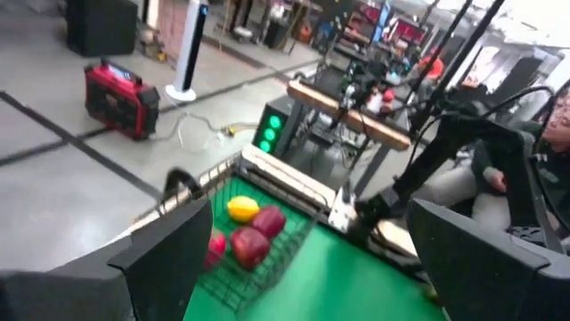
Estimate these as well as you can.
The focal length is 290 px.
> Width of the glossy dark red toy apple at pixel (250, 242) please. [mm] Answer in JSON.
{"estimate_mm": 75}
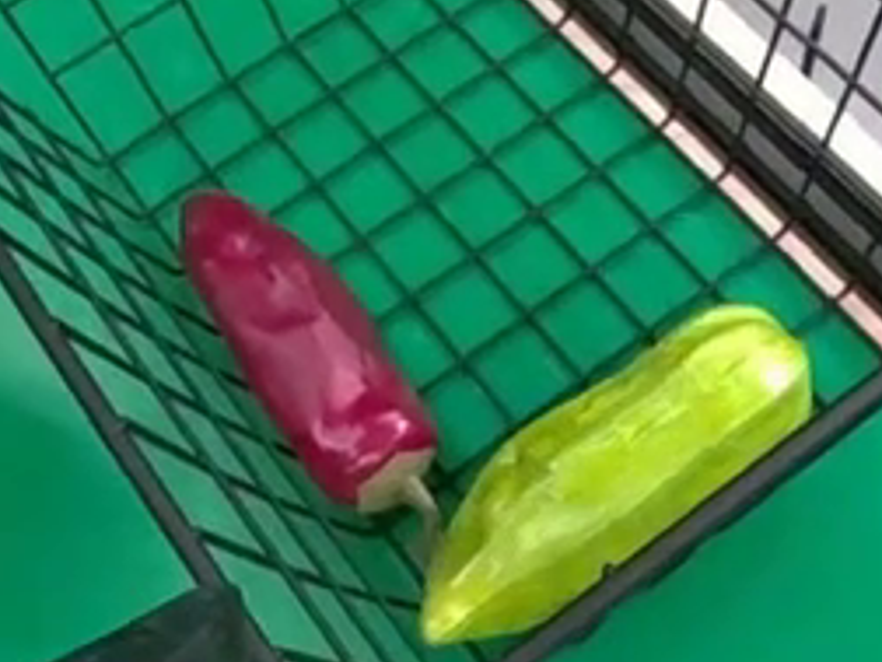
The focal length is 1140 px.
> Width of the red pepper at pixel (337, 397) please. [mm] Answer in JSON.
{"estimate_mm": 39}
